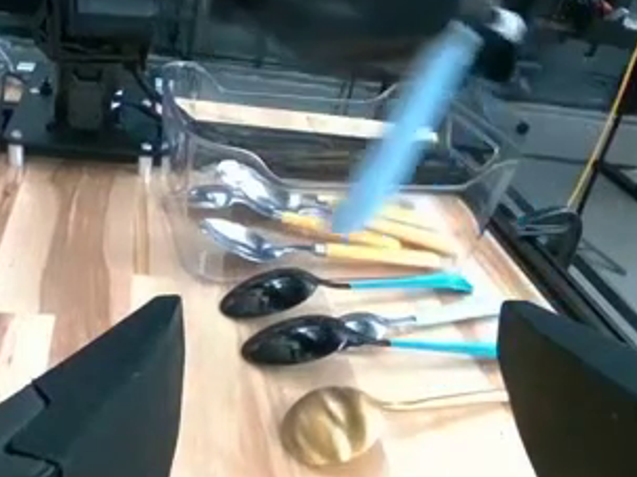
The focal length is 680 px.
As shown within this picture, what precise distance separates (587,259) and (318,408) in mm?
2466

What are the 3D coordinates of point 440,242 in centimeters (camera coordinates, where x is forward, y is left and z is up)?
(57.7, -10.2, -0.3)

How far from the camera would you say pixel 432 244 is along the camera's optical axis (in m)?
0.571

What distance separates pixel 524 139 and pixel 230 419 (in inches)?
137.50

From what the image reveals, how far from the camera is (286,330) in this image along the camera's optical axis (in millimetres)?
420

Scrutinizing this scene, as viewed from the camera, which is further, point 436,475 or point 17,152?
point 17,152

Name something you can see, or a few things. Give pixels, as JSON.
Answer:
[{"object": "light-blue handle", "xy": [404, 125]}]

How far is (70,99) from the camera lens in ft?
1.893

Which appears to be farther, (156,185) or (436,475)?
(156,185)

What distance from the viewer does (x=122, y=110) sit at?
62.2 cm

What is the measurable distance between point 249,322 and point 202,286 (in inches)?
1.85

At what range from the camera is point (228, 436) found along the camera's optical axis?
1.175 feet

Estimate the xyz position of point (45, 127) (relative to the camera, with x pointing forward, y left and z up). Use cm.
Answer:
(58.6, 24.1, 9.8)

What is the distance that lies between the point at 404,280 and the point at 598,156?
2330 mm

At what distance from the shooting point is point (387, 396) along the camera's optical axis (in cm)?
41.2

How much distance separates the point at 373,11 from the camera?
0.222 m

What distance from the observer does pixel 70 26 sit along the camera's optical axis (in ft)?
1.748

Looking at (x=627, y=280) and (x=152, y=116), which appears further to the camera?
(x=627, y=280)
